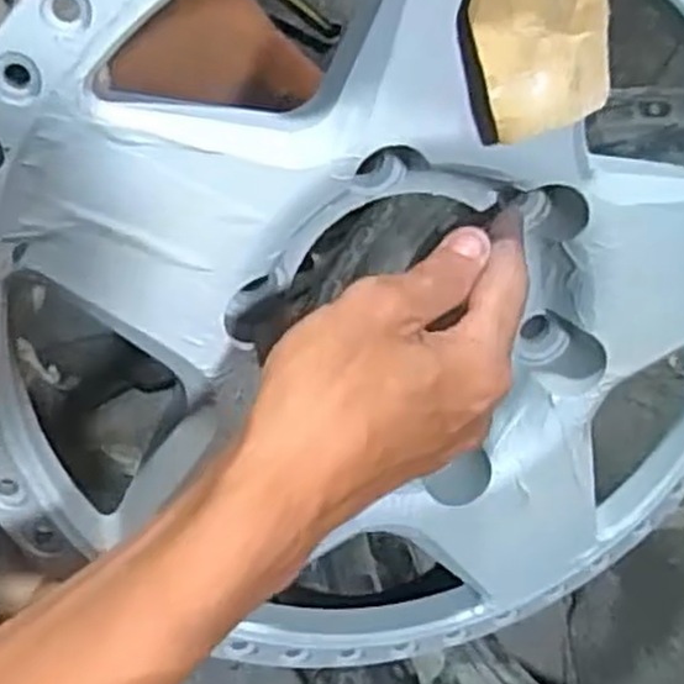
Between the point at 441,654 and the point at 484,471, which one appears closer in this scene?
the point at 484,471

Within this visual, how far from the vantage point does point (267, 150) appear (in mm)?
337

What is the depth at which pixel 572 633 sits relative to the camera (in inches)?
24.70

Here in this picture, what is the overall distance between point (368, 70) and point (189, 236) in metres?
0.089

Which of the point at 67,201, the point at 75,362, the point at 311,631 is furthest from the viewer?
the point at 75,362

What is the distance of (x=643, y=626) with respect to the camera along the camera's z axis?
629 millimetres

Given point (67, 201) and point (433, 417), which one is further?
point (67, 201)

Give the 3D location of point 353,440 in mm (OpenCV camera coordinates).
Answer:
(4, 30, 284)

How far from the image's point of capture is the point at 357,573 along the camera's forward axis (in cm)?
50.5

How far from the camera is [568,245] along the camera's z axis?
0.387 meters

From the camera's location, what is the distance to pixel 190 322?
0.355 meters

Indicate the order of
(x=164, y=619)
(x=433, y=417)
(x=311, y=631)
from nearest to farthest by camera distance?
(x=164, y=619)
(x=433, y=417)
(x=311, y=631)

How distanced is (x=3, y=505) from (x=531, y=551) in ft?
0.787

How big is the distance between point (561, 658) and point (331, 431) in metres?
0.415

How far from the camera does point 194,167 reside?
13.10 inches

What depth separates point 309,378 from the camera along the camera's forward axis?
0.289 meters

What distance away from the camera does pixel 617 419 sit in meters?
0.692

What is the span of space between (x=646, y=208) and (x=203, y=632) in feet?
0.807

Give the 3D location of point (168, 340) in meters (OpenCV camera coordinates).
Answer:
(-0.066, -0.001, 0.357)

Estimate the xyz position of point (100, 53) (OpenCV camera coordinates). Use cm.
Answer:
(-8.0, -9.6, 31.5)

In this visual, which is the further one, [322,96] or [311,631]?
[311,631]

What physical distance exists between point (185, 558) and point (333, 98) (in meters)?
0.177

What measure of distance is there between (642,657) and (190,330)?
430mm
